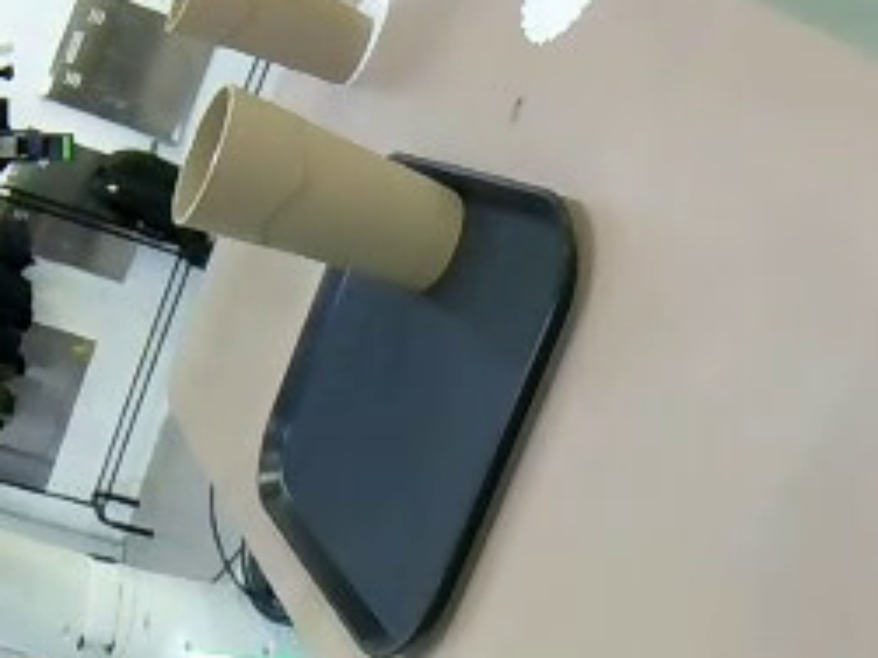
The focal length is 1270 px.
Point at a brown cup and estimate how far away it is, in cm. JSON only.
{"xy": [281, 183], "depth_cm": 68.3}
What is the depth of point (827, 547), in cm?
41.9
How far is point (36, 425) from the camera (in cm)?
451.9
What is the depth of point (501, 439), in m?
0.616
